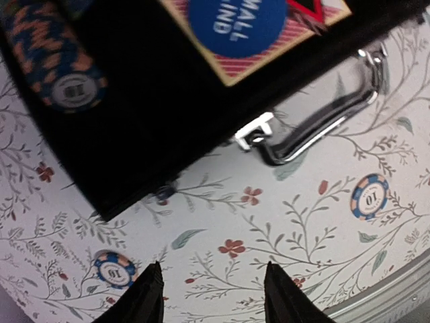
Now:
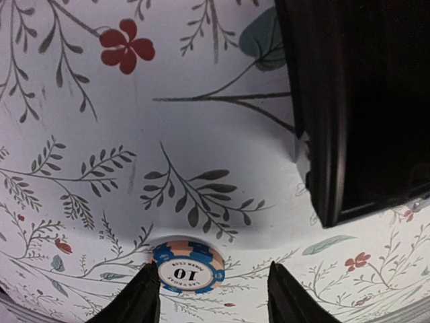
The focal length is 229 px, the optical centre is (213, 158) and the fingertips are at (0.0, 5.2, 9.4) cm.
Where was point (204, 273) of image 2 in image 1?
[121, 270]
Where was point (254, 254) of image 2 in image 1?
[142, 254]
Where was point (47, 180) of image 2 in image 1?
[42, 238]
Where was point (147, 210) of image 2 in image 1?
[82, 240]
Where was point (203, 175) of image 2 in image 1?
[91, 214]
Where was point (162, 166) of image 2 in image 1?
[76, 215]
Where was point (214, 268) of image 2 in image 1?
[123, 265]
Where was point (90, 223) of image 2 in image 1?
[67, 255]
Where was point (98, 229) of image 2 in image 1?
[71, 257]
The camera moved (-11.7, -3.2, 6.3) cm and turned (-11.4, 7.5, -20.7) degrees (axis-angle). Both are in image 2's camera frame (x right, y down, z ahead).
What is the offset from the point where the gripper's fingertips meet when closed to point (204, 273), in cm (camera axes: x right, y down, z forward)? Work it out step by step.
Same point in image 1: (121, 270)
Lens distortion: too large to triangulate
Depth by eye ≈ 10.4 cm
Right of the camera ≈ -0.4 cm
Down from the camera ≈ 5.7 cm
From the fingertips = (right, down, depth) - fingertips = (-0.4, 5.7, 10.4) - (0.0, 5.2, 9.4) = (-0.4, 0.5, 1.0) cm
Would the fingertips close on that exact spot? maybe
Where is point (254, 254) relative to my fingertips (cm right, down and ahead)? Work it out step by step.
Same point in image 1: (142, 254)
Lens distortion: too large to triangulate
Depth by eye ≈ 10.6 cm
Right of the camera ≈ 2.1 cm
Down from the camera ≈ 4.8 cm
From the fingertips = (right, down, depth) - fingertips = (2.1, 4.8, 10.6) - (0.0, 5.2, 9.4) = (2.1, -0.4, 1.2) cm
Would the fingertips close on that exact spot? maybe
